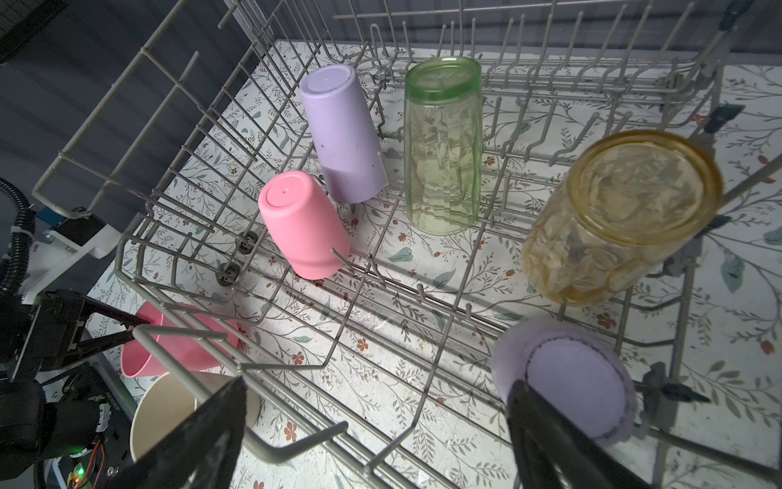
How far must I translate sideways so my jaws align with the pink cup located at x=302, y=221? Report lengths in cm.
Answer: 7.5 cm to the left
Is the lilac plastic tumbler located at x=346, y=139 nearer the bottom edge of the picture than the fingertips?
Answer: no
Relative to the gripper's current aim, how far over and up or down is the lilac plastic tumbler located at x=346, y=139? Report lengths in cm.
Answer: 3.7 cm to the left, then 4.7 cm up
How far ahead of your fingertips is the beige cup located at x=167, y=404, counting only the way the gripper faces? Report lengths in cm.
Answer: 12.2 cm
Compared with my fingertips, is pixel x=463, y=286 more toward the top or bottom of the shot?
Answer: top
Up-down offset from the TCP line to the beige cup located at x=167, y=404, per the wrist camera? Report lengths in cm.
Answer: 18.7 cm down
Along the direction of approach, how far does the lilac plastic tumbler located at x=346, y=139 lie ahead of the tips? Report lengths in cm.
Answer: 23.5 cm
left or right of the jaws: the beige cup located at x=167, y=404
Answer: left
